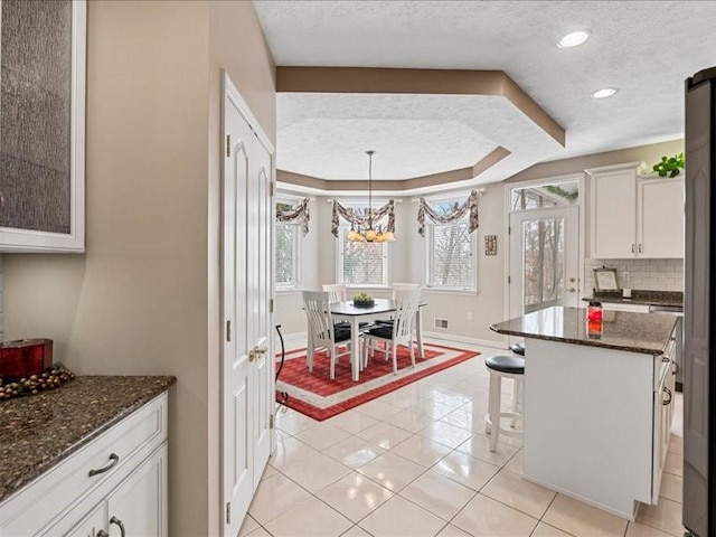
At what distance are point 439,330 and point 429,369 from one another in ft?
6.39

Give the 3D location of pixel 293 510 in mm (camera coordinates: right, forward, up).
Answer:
(-346, 2002, -1301)

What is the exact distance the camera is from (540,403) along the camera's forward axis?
223 centimetres

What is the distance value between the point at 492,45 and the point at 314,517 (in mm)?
3018

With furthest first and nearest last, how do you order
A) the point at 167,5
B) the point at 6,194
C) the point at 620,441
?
the point at 620,441
the point at 167,5
the point at 6,194

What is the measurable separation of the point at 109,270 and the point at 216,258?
0.39 metres

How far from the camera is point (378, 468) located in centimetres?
242

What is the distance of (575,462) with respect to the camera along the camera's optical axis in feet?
6.88

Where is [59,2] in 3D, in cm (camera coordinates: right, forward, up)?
(-104, 130, 93)

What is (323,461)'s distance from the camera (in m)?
2.50

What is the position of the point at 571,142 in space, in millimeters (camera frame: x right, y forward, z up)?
(2465, 4309, 1455)

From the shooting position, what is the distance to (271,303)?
251cm

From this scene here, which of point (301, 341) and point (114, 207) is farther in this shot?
point (301, 341)

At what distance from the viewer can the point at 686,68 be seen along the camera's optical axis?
2.71 metres

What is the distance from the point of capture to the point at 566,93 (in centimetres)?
310

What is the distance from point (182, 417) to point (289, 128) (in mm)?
3267

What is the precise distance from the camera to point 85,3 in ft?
4.62

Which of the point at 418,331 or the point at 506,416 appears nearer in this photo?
the point at 506,416

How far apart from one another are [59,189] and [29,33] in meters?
0.48

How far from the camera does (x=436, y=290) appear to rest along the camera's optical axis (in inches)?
255

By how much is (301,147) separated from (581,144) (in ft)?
11.0

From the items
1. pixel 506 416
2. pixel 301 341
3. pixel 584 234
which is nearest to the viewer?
pixel 506 416
